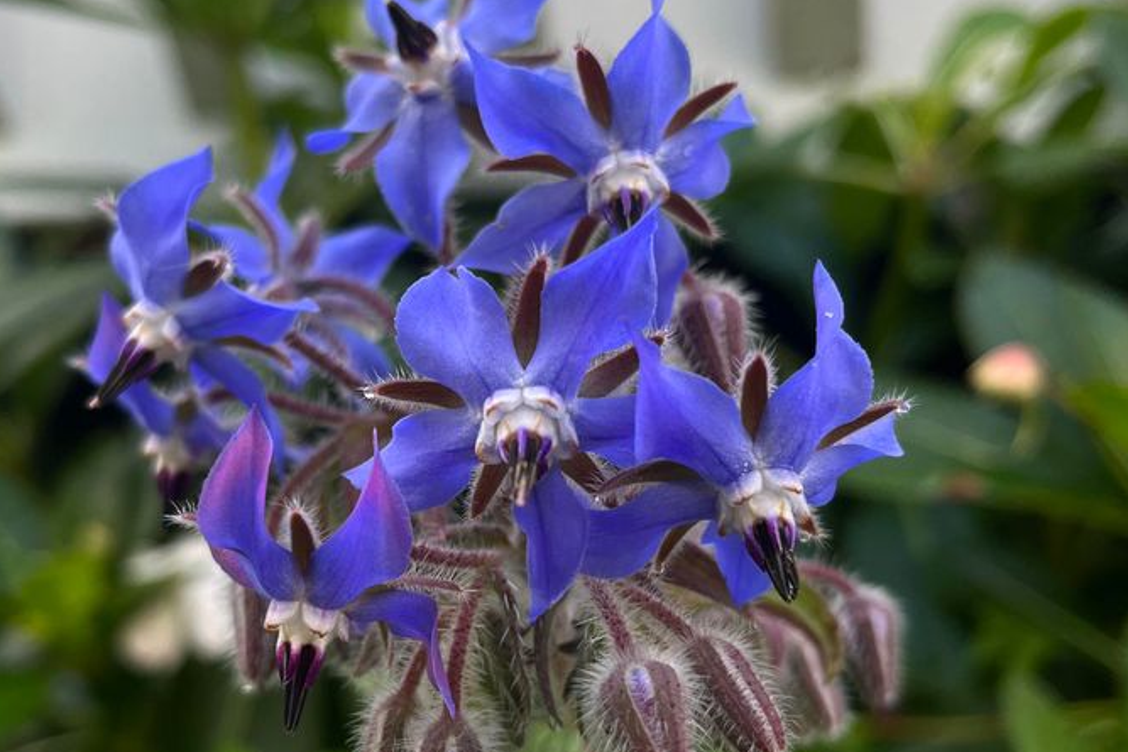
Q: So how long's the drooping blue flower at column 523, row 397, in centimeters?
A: 3.0 cm
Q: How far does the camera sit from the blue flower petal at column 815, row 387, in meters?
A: 0.165 m
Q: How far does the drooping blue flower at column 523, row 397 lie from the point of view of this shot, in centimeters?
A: 16.3 cm
